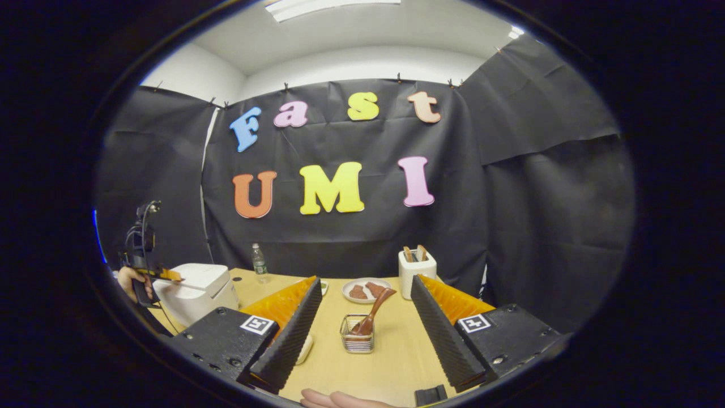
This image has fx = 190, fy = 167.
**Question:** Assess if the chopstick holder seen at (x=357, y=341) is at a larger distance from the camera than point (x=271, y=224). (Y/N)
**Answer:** N

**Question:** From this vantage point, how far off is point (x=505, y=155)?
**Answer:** about 71.4 centimetres

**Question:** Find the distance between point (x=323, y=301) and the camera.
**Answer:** about 59.5 centimetres

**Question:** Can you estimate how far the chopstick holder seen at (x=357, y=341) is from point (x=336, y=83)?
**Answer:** about 152.0 centimetres

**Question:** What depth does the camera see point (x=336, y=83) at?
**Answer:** about 99.0 centimetres

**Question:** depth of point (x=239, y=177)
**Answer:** about 89.2 centimetres

